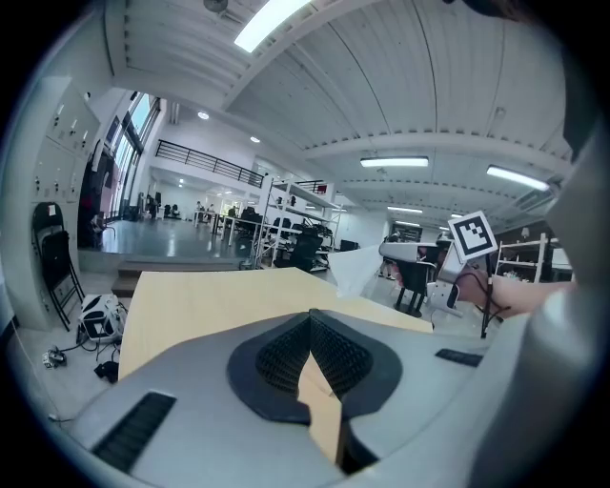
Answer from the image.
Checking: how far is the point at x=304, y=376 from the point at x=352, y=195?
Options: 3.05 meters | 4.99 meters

4.99 meters

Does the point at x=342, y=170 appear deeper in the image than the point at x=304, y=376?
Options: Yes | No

Yes

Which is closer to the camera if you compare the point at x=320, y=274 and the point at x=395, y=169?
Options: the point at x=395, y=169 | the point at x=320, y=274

the point at x=395, y=169

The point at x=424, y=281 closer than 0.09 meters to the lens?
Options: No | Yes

No

